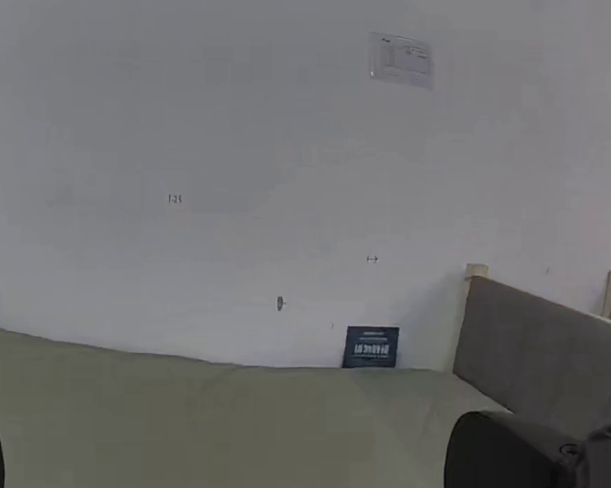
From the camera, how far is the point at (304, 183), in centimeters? About 115.8 cm.
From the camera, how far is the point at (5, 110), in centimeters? About 95.1 cm.
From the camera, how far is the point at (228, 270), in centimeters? About 114.4 cm.
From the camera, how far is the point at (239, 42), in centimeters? About 107.4 cm.
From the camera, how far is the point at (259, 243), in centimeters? About 115.3 cm.
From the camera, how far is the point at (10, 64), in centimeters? About 93.4 cm.
